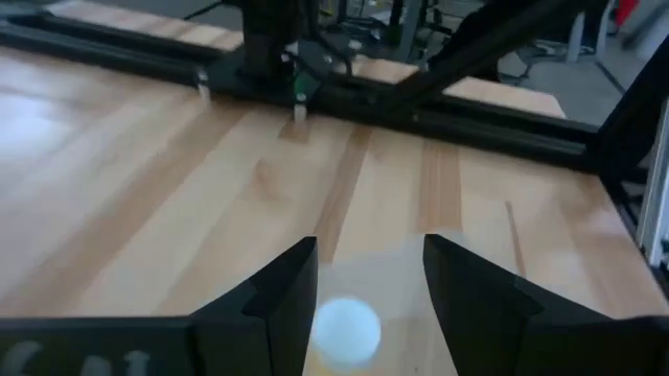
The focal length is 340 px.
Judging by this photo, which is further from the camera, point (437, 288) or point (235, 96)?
point (235, 96)

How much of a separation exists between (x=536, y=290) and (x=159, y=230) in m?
0.23

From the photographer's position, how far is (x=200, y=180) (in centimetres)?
27.2

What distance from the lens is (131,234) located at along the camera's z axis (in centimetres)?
22.5

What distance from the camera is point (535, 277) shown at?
0.23 meters

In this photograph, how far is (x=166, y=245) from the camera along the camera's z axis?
221 mm

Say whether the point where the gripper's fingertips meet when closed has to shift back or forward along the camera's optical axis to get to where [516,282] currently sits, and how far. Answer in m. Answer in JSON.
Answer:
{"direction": "back", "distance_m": 0.039}

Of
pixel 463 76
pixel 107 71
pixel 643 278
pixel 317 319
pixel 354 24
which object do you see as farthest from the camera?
pixel 354 24

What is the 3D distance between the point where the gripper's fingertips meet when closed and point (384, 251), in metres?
0.13

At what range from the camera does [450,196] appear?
0.949 feet

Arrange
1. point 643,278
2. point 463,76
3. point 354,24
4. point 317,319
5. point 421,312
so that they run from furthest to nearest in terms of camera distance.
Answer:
point 354,24 → point 463,76 → point 643,278 → point 421,312 → point 317,319

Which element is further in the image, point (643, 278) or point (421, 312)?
point (643, 278)

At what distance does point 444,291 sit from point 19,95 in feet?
1.44

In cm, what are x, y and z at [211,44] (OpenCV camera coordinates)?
(-17.9, -20.9, 47.8)

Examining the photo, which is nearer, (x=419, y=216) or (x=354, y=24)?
(x=419, y=216)

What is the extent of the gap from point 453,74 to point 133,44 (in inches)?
15.24

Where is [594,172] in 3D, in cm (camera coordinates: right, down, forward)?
(25.9, -1.9, 33.8)

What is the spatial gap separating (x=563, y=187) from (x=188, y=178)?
0.34 meters

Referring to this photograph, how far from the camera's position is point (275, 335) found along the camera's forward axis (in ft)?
0.20

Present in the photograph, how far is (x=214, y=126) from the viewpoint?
1.082 feet

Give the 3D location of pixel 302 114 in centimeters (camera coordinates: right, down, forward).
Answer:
(-3.6, -7.9, 34.6)

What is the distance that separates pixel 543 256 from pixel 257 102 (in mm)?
304

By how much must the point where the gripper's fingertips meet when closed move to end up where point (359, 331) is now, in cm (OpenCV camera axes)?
(-0.2, 3.3, 1.7)

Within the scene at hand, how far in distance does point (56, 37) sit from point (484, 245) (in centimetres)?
53.6

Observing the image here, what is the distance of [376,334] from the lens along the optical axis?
0.13 meters

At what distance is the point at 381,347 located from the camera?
0.19 m

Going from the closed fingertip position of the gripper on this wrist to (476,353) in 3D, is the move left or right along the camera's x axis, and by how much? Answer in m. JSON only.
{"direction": "right", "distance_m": 0.020}
